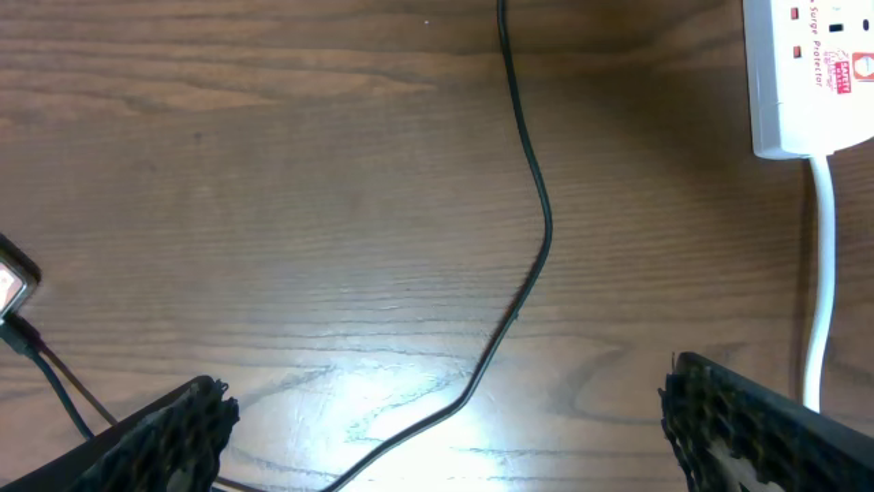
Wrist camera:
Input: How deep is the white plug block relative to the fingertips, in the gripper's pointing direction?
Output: Approximately 21.2 centimeters.
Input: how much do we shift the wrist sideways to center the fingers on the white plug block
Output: From here, 21.6 centimeters to the right.
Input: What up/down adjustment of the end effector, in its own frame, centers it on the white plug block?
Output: Approximately 7.6 centimeters up.
